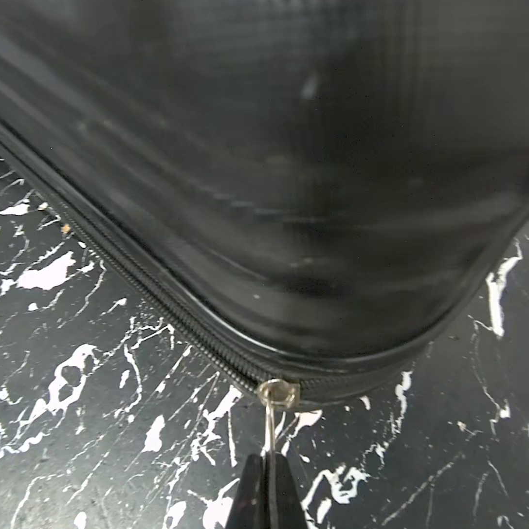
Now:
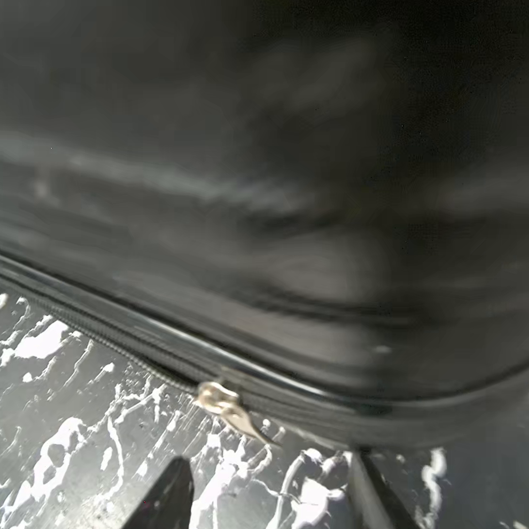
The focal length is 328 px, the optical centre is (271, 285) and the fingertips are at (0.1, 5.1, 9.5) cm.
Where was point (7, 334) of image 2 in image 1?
[5, 265]
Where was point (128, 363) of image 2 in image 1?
[141, 299]
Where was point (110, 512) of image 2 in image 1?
[131, 423]
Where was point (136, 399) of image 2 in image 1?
[151, 330]
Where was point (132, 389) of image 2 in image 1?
[147, 321]
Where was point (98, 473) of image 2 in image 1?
[117, 390]
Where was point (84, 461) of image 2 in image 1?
[102, 381]
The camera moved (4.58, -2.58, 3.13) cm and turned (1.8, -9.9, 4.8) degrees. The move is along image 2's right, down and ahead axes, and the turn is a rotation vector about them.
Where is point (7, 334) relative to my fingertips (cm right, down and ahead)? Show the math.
Same point in image 1: (5, 265)
Lens distortion: small
With the camera's turn undone = (5, 265) rotated by (-1.8, 9.9, -4.8) degrees = (88, 295)
Shift in x = 88 - 7 = 81 px
Pixels from centre = 88 - 271 = -183 px
Depth = (focal length * move right - pixels from centre * move ahead) / shift = (328 * 4.58 - (-183) * 3.13) / 81 = (1502.24 - (-572.79)) / 81 = 2075.03 / 81 = 25.6 cm
Right of the camera: about -20.7 cm
Down from the camera: about 3.5 cm
From the fingertips = (right, down, depth) - fingertips = (-20.7, 3.5, 25.6) - (0.1, 5.1, 9.5) = (-20.8, -1.6, 16.1) cm
Would closing now pinch that exact spot? no
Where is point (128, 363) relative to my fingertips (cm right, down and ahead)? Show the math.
Same point in image 1: (141, 299)
Lens distortion: small
With the camera's turn undone = (141, 299) rotated by (-1.8, 9.9, -4.8) degrees = (205, 316)
Shift in x = 205 - 128 = 77 px
Pixels from centre = 205 - 271 = -66 px
Depth = (focal length * move right - pixels from centre * move ahead) / shift = (328 * 4.58 - (-66) * 3.13) / 77 = (1502.24 - (-206.58)) / 77 = 1708.82 / 77 = 22.2 cm
Right of the camera: about -9.7 cm
Down from the camera: about 4.9 cm
From the fingertips = (right, down, depth) - fingertips = (-9.7, 4.9, 22.2) - (0.1, 5.1, 9.5) = (-9.8, -0.2, 12.7) cm
Would closing now pinch that exact spot? no
